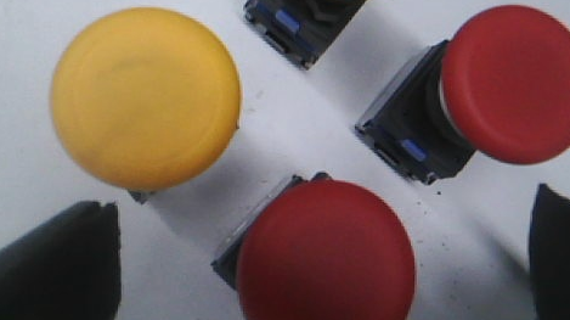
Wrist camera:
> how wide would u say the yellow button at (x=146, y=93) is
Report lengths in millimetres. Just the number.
37
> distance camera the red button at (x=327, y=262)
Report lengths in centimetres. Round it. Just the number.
13
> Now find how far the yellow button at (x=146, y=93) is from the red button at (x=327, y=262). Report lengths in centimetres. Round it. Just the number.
5
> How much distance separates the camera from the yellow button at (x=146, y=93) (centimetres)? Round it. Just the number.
12
